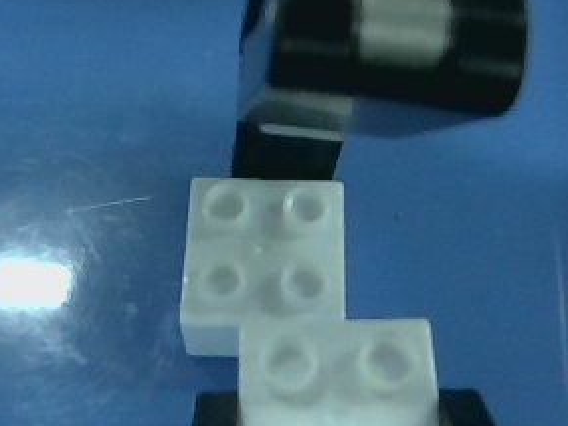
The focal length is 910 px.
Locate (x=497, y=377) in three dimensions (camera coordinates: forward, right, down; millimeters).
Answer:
(192, 44, 33)

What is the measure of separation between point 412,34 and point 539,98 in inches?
5.50

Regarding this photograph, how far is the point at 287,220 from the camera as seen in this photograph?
0.182 meters

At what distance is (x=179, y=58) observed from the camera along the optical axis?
0.747 feet

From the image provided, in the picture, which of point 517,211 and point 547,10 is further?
point 547,10

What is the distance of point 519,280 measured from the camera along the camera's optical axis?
0.201m

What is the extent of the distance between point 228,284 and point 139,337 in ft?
0.097

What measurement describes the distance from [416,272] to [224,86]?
0.065 metres

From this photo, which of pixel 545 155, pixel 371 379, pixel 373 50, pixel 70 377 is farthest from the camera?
pixel 545 155

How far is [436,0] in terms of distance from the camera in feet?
0.304

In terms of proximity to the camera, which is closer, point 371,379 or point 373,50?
point 373,50

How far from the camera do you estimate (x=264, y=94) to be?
10.1 cm

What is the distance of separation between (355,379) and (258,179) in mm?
55

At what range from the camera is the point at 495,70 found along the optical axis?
93 mm

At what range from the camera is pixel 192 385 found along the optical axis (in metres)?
0.192

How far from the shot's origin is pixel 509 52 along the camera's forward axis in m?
0.093

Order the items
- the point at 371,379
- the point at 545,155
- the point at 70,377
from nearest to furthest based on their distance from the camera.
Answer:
the point at 371,379 < the point at 70,377 < the point at 545,155

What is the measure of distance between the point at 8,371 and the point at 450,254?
97 mm

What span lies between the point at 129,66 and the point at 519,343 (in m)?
0.113

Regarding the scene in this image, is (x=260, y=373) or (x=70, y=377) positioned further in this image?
(x=70, y=377)

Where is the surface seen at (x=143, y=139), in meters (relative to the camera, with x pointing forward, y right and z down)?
(0.217, -0.034, -0.017)

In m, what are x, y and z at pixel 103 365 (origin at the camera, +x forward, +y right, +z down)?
(0.193, -0.037, 0.031)

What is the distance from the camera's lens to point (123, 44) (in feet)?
0.754
